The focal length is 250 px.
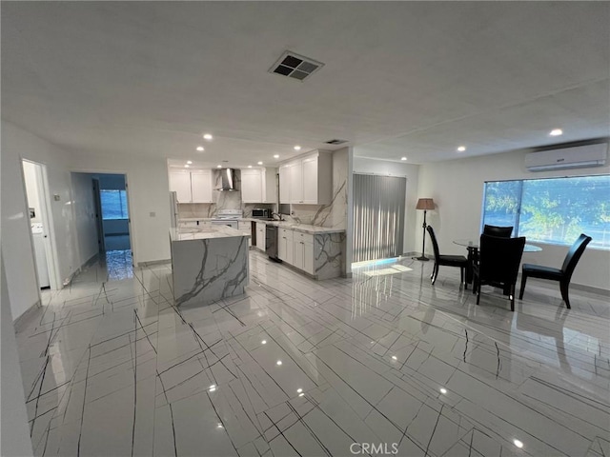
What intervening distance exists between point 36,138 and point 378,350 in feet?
17.8

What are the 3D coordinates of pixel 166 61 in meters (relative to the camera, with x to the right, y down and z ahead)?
(-0.97, -1.16, 1.76)

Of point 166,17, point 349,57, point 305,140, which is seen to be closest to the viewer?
point 166,17

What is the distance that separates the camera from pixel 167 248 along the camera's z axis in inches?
233

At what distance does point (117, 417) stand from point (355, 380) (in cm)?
177

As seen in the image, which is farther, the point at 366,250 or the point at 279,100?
the point at 366,250

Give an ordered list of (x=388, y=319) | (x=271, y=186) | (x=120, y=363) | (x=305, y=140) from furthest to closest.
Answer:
(x=271, y=186), (x=305, y=140), (x=388, y=319), (x=120, y=363)

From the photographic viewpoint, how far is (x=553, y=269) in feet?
12.6

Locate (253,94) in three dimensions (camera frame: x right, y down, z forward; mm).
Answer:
(-474, -1221, 2305)

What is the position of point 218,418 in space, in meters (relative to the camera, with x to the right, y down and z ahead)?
(-0.60, 1.32, 1.75)

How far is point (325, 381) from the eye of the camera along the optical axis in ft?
6.88

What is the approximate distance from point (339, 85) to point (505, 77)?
1286 mm

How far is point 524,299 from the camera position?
3.91 metres

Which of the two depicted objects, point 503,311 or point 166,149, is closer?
point 503,311

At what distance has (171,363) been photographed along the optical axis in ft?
7.64

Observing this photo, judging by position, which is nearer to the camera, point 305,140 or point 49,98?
point 49,98

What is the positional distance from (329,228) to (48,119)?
431 centimetres

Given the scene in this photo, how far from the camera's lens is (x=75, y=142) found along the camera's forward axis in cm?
417

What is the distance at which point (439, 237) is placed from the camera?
258 inches

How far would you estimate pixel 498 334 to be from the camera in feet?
9.36

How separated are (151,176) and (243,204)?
2.67 m

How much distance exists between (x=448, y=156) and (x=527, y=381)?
4803 mm

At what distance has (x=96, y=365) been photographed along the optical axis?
2303 mm
